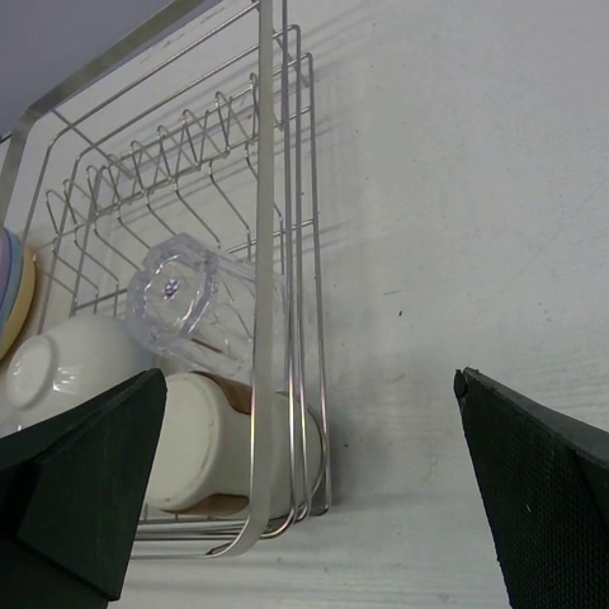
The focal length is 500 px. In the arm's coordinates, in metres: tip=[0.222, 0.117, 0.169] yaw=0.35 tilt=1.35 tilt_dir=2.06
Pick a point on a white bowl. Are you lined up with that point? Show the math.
White bowl: at (80, 358)
Where the gripper would land if lowered straight down: (467, 447)
Error right in the picture ≈ -0.242 m
Error up in the picture ≈ 0.071 m
Picture right, in the arm's axes = (cos(yaw), sin(yaw)) = (cos(0.35), sin(0.35)) = (0.939, 0.343)
Picture up, in the arm's axes = (-sin(yaw), cos(yaw)) = (-0.343, 0.939)
Move = error right * picture right + error up * picture up = -0.242 * (0.939, 0.343) + 0.071 * (-0.343, 0.939) = (-0.252, -0.016) m
Goal = tip + move = (0.222, 0.117) + (-0.252, -0.016) = (-0.030, 0.101) m
Length of the move = sqrt((-0.252)^2 + (-0.016)^2) = 0.253 m
Lined up (within 0.02 m)? 0.253 >= 0.02, so no
